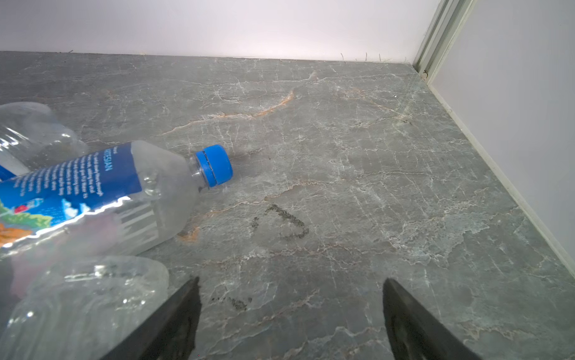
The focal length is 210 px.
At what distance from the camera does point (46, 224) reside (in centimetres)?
11.3

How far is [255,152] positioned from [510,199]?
0.859ft

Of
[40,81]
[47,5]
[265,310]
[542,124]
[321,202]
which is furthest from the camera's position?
[47,5]

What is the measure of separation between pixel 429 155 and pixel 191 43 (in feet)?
1.359

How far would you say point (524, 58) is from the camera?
9.29 inches

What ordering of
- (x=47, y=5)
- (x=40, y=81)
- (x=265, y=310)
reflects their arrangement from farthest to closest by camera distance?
(x=47, y=5) → (x=40, y=81) → (x=265, y=310)

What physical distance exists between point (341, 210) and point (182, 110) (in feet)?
0.752

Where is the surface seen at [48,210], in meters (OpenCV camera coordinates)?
(-0.127, 0.015, 0.115)

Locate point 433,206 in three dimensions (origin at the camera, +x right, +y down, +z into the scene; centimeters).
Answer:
(13.9, 2.3, 20.0)

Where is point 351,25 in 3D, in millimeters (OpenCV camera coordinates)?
(112, -255, 360)

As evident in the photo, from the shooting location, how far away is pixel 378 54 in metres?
0.396

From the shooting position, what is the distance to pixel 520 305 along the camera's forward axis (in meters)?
0.154

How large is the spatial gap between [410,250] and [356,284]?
5.6 cm

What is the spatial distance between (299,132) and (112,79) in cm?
29.2

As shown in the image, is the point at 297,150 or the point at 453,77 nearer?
the point at 297,150

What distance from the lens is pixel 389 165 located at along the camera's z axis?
0.228 m

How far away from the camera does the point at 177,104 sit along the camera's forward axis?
0.280 m

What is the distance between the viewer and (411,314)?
7.4 centimetres

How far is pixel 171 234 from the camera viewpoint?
6.28 inches

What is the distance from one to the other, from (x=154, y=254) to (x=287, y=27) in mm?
375

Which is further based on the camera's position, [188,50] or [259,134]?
[188,50]

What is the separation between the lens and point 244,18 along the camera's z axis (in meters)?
0.350

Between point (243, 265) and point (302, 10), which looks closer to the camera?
point (243, 265)
